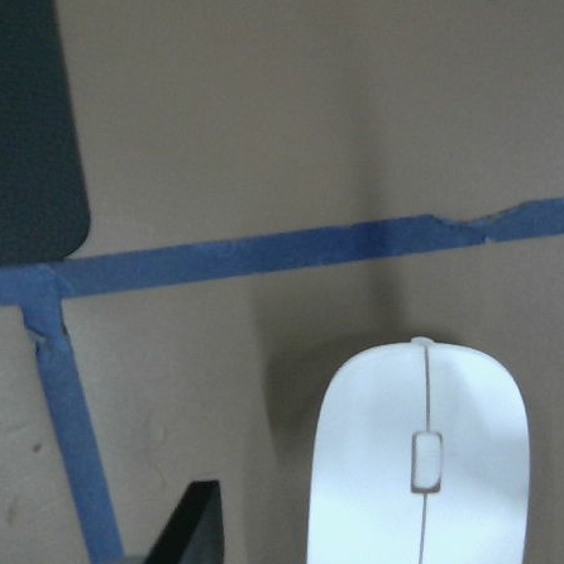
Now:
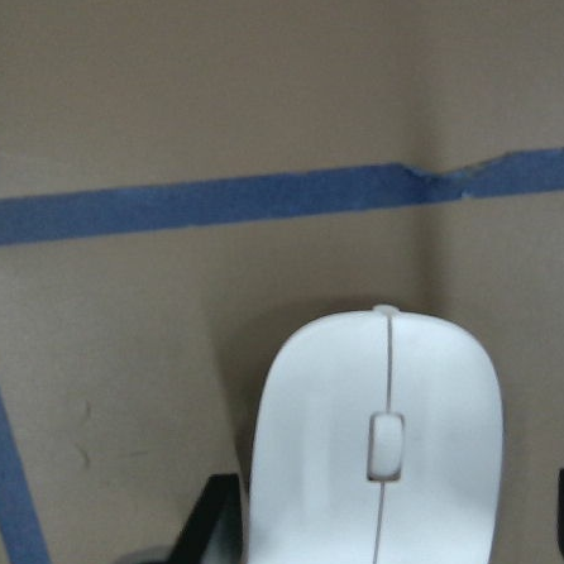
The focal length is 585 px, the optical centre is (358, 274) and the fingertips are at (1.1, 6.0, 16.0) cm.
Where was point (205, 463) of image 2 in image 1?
[265, 481]
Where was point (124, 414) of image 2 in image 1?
[196, 438]
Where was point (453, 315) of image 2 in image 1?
[481, 344]
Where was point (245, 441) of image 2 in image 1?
[300, 461]
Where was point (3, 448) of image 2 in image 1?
[91, 469]
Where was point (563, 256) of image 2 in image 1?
out of view
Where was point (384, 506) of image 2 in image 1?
[426, 516]
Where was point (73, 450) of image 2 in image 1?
[152, 471]
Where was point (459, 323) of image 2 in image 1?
[487, 351]
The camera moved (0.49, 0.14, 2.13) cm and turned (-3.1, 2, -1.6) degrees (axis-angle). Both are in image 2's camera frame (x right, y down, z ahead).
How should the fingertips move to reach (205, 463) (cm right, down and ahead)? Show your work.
Match in image 1: (265, 481)
Lens distortion: small
Without the rotation = (265, 481) rotated by (3.1, -2, 1.6) degrees = (240, 444)
Parallax in x = 240 - 205 = 35 px
Pixels from centre = 240 - 358 = -118 px
Depth = (focal length · move right - pixels from centre · move ahead) / parallax = (585 · 0.49 - (-118) · 2.13) / 35 = (286.65 - (-251.34)) / 35 = 537.99 / 35 = 15.4 cm
Right of the camera = (x - centre x) · depth / focal length = (205 - 358) · 15.4 / 585 = -4.0 cm
Down from the camera = (y - centre y) · depth / focal length = (463 - 274) · 15.4 / 585 = 5.0 cm
From the fingertips = (right, down, depth) - fingertips = (-4.0, 5.0, 15.4) - (1.1, 6.0, 16.0) = (-5.1, -1.0, -0.6) cm
Is that point where the fingertips would close? no
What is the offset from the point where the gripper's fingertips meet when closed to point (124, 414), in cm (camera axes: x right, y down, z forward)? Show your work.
Match in image 1: (196, 438)
Lens distortion: small
Without the rotation = (196, 438) rotated by (3.1, -2, 1.6) degrees = (172, 401)
Parallax in x = 172 - 124 = 48 px
Pixels from centre = 172 - 358 = -186 px
Depth = (focal length · move right - pixels from centre · move ahead) / parallax = (585 · 0.49 - (-186) · 2.13) / 48 = (286.65 - (-396.18)) / 48 = 682.83 / 48 = 14.2 cm
Right of the camera = (x - centre x) · depth / focal length = (124 - 358) · 14.2 / 585 = -5.7 cm
Down from the camera = (y - centre y) · depth / focal length = (414 - 274) · 14.2 / 585 = 3.4 cm
From the fingertips = (right, down, depth) - fingertips = (-5.7, 3.4, 14.2) - (1.1, 6.0, 16.0) = (-6.8, -2.6, -1.8) cm
Is that point where the fingertips would close? no
